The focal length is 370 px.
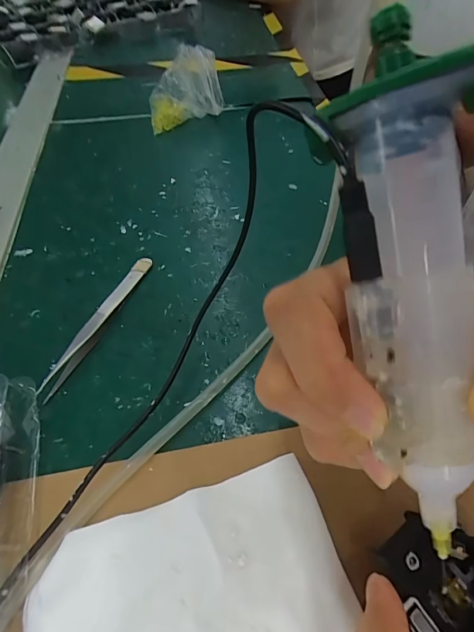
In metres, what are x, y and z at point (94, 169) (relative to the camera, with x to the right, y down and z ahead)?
(-0.131, -0.135, 0.345)

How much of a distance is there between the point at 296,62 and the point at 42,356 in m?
0.471

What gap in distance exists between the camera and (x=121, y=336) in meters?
0.234

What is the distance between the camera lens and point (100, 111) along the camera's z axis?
407mm

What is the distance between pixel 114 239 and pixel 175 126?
0.563 feet

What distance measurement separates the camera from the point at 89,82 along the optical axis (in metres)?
0.462

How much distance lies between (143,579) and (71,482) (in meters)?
0.056

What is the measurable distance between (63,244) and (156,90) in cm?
20.8

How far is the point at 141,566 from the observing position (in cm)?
15.4

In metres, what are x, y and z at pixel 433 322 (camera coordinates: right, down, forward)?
(0.053, 0.002, 0.100)

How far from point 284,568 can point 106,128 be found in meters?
0.408

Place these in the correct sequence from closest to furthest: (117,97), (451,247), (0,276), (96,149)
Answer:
(451,247)
(0,276)
(96,149)
(117,97)

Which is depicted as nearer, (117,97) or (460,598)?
(460,598)

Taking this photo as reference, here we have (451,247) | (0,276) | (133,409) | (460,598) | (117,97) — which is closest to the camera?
(451,247)

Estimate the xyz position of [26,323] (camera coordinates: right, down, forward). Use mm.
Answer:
(-136, 5, 242)

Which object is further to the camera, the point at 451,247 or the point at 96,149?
the point at 96,149

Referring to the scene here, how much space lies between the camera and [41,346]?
23.1cm

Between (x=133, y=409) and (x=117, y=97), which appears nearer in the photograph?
(x=133, y=409)

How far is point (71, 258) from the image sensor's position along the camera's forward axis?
10.89 inches

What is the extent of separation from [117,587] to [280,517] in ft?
0.234

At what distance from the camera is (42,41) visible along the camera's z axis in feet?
1.598

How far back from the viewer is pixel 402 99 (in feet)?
0.299

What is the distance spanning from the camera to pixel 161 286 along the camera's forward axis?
10.15 inches
